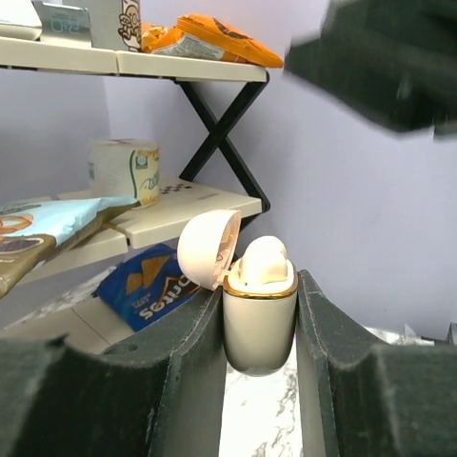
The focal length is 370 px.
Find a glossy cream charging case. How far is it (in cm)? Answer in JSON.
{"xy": [260, 283], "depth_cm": 10.9}
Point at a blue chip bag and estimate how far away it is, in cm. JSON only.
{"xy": [148, 286], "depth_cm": 67.1}
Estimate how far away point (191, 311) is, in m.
0.10
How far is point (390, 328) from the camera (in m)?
0.73
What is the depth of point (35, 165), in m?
0.64
